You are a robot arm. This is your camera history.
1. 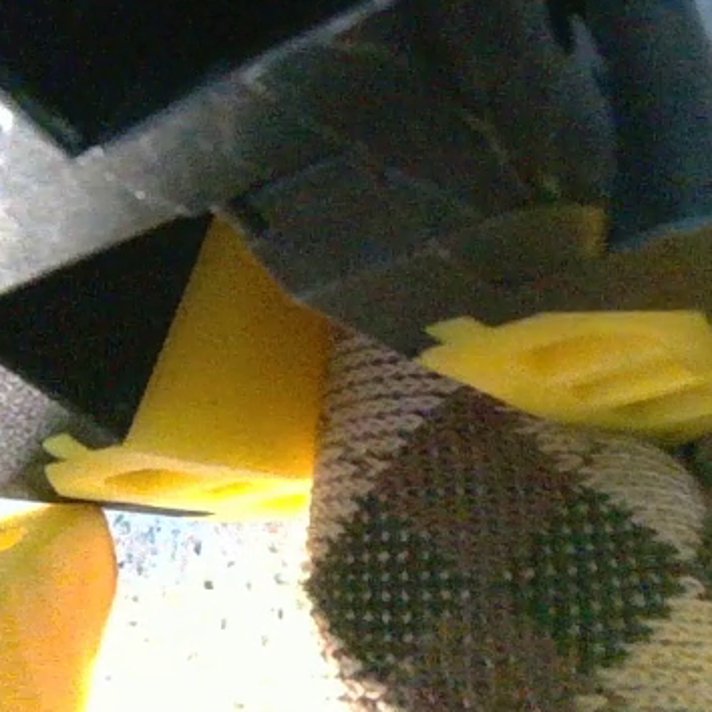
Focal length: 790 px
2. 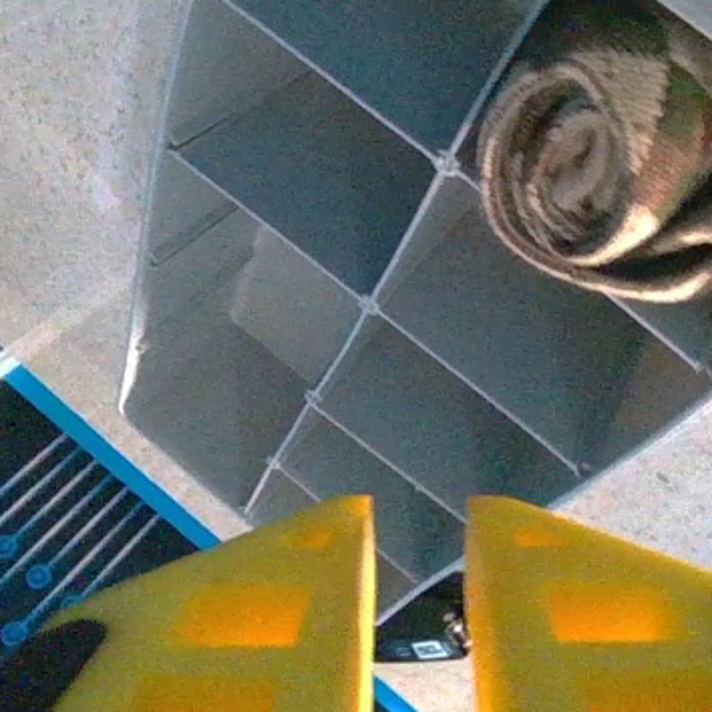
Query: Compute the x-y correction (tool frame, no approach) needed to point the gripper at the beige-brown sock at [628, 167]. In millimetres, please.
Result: right 38 millimeters / up 21 millimeters
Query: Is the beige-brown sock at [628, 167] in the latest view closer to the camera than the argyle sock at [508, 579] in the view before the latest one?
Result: no
